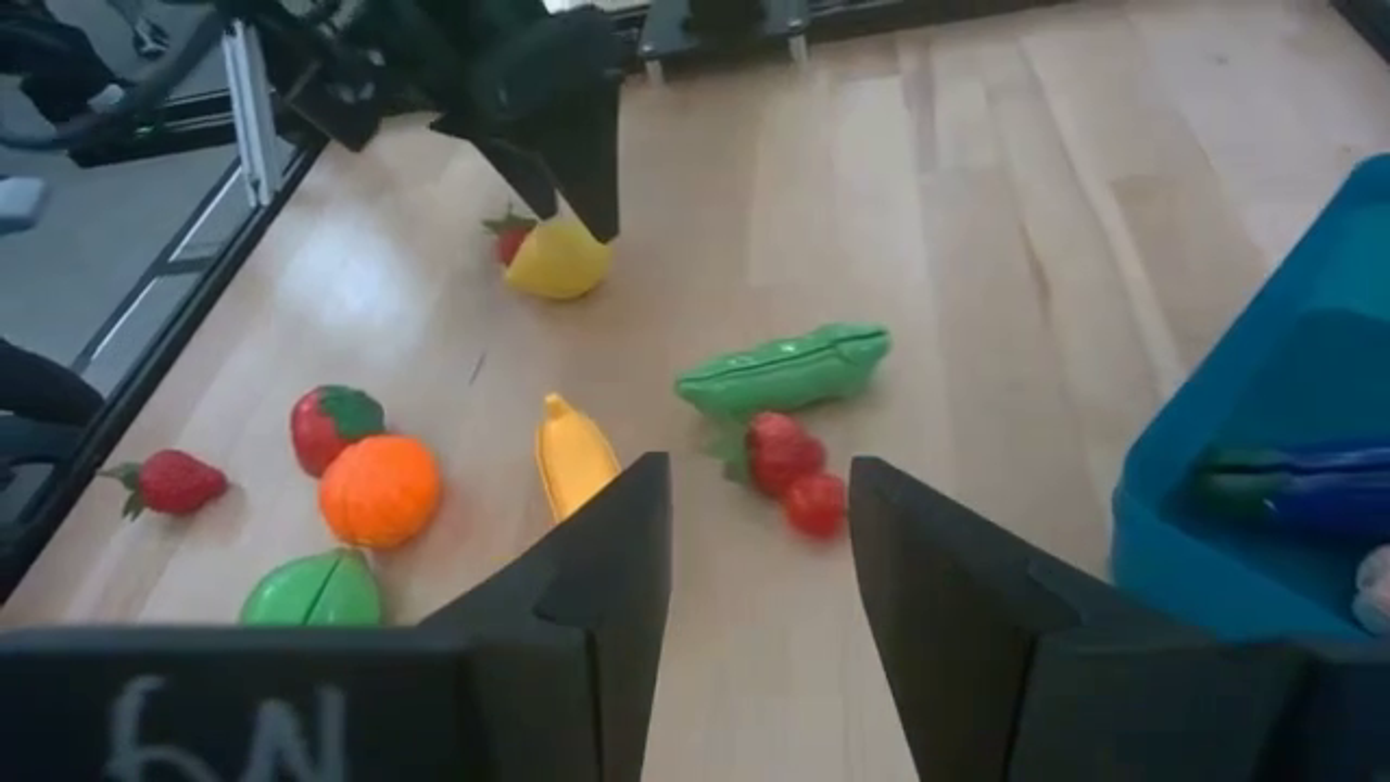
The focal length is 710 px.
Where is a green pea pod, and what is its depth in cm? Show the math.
Location: (804, 370)
Edges: (682, 398), (889, 348)
Span in pixels = √((889 - 682)² + (398 - 348)²) = 213 px
Actual span ≈ 9.2 cm
Depth = focal length × actual span / span in pixels = 710 × 9.2 / 213 = 30.7 cm
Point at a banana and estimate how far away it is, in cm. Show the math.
Location: (576, 459)
Edges: (536, 464), (606, 441)
Span in pixels = √((606 - 536)² + (464 - 441)²) = 74 px
Actual span ≈ 3.1 cm
Depth = focal length × actual span / span in pixels = 710 × 3.1 / 74 = 29.7 cm
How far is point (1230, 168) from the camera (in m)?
0.35
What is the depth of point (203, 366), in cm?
44.9
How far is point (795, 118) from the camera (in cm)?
46.6
